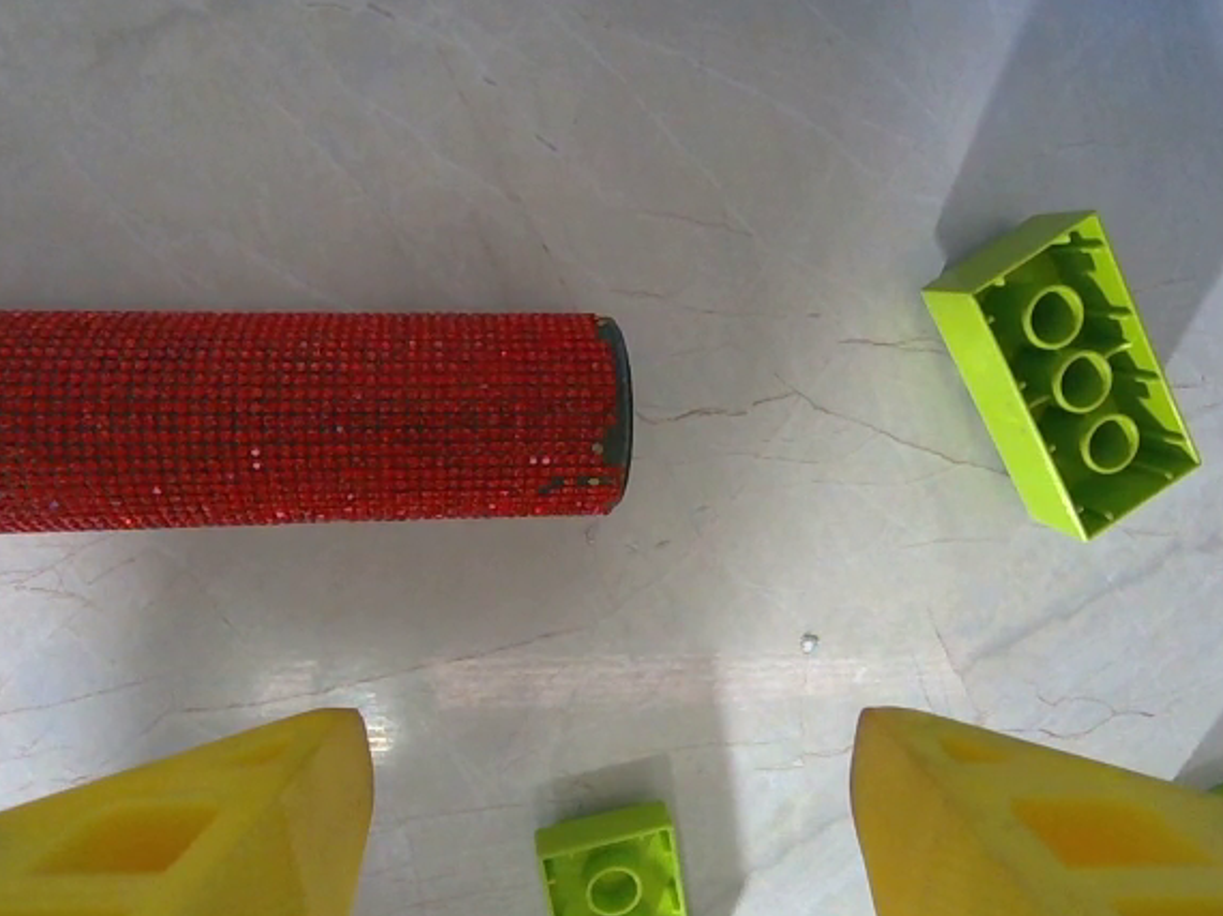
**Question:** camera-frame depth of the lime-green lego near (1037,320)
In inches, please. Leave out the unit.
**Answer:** 7.0

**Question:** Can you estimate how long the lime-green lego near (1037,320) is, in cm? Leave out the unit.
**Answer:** 6.6

